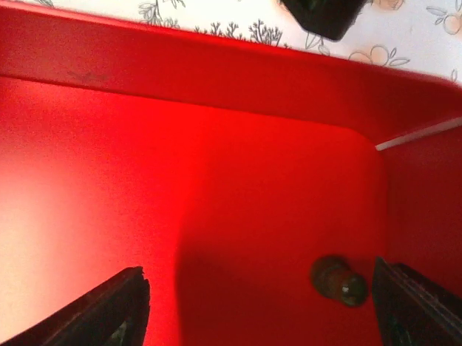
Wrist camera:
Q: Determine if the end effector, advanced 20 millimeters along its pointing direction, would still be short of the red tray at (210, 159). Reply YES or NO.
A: YES
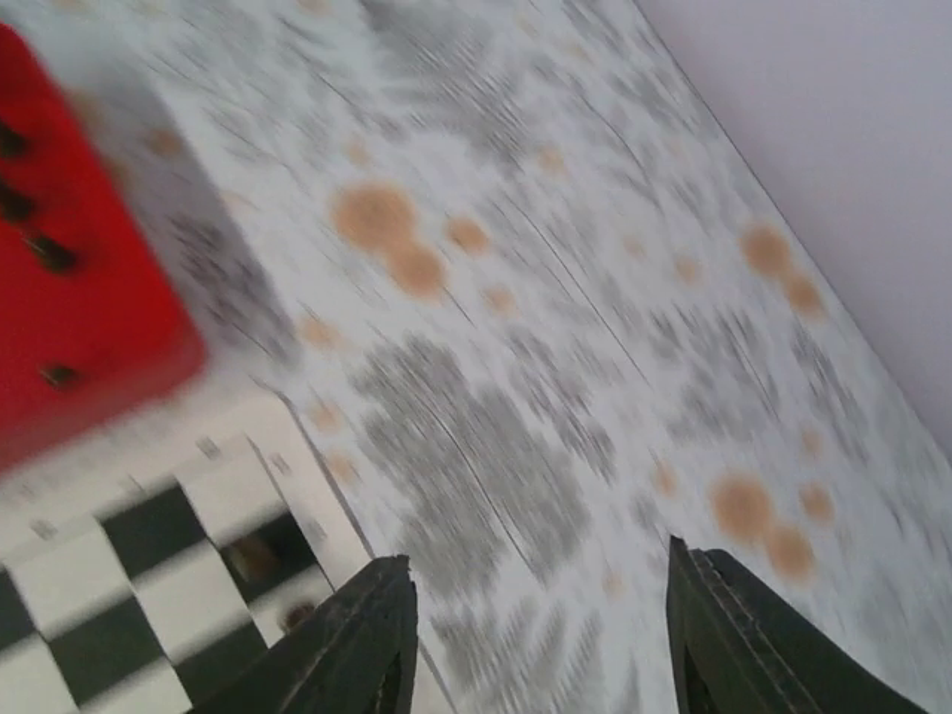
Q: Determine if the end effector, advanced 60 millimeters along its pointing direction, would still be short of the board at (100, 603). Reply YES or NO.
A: YES
